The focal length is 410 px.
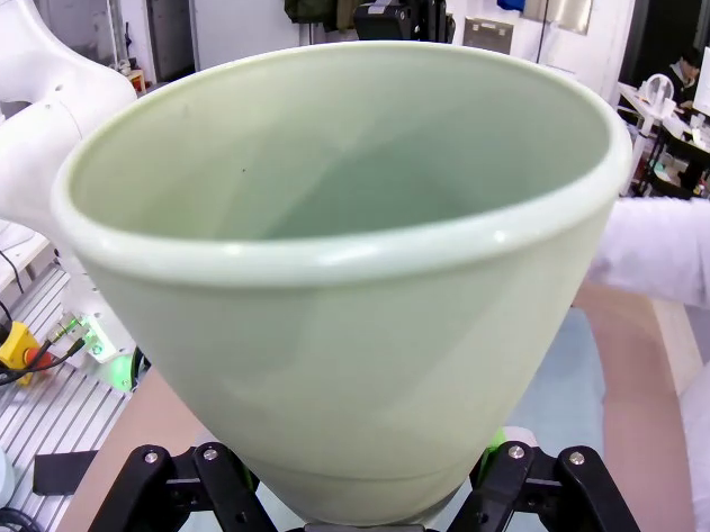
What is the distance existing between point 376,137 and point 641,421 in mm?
421

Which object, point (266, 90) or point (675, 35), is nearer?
point (266, 90)

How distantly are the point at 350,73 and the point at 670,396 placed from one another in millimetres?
484

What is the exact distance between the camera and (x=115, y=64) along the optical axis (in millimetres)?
2536

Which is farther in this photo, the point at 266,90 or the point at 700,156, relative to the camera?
the point at 700,156

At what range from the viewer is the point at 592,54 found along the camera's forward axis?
2778mm

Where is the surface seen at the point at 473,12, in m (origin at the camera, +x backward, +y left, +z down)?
(-2.843, -0.969, -2.111)

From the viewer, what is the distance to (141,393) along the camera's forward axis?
365 mm

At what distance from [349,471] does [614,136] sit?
7.3 cm

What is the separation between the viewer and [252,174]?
0.378 ft

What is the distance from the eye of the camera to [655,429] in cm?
32.5

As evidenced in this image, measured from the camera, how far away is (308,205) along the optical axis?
5.00 inches

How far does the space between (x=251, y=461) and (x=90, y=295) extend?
0.535 m

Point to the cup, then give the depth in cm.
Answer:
(334, 278), 3.8 cm

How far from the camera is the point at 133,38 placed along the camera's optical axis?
11.787 ft

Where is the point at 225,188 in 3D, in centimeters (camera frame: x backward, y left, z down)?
(-11.0, 3.7, -2.2)

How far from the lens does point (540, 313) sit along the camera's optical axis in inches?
1.99

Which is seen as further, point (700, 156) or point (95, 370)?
point (700, 156)
